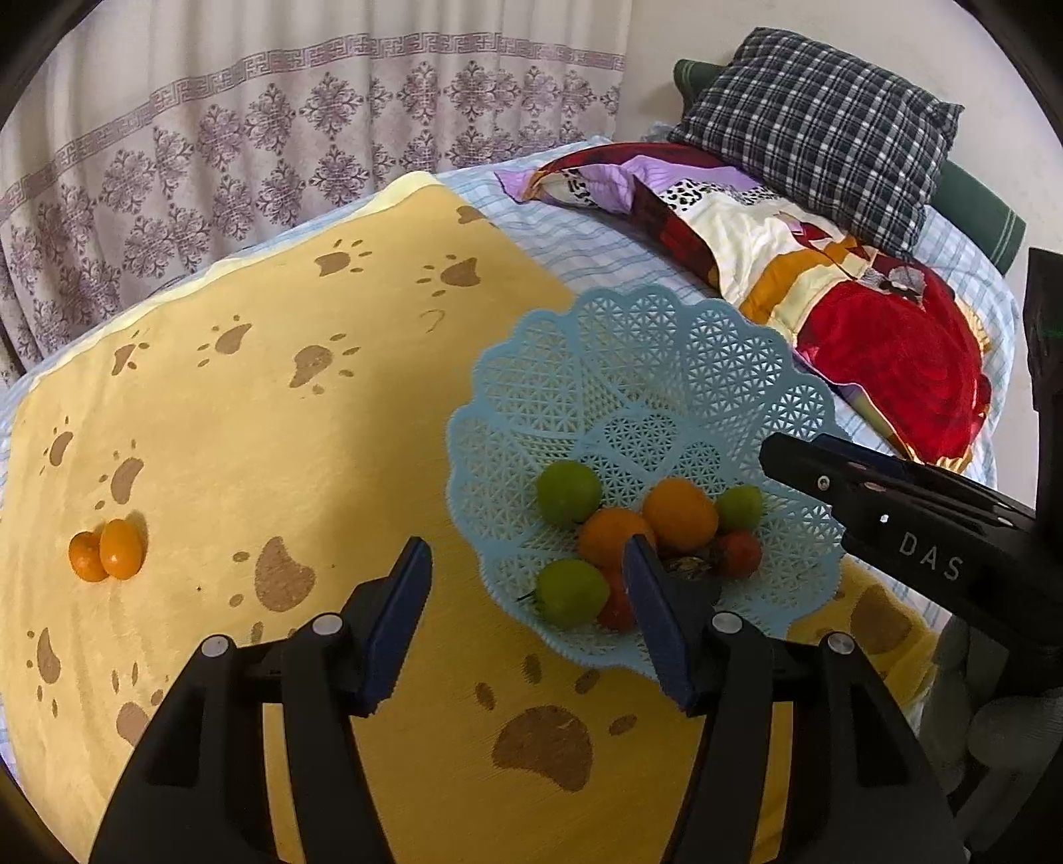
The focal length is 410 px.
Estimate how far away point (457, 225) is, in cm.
39.3
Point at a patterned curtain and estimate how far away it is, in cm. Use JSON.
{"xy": [233, 147], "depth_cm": 45.3}
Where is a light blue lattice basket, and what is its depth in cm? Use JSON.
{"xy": [638, 359], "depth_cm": 25.1}
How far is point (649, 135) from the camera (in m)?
0.66
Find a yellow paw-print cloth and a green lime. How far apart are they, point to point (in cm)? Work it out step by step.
Yellow paw-print cloth: pixel (266, 432), depth ≈ 23.7 cm
Green lime: pixel (572, 592), depth ≈ 14.9 cm
Offset in the image plane ≈ 20.4 cm
Depth offset = 23.7 - 14.9 = 8.8 cm
Distance = √(offset in the image plane² + depth offset²) = √(20.4² + 8.8²) = 22.2 cm
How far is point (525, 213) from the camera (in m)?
0.46
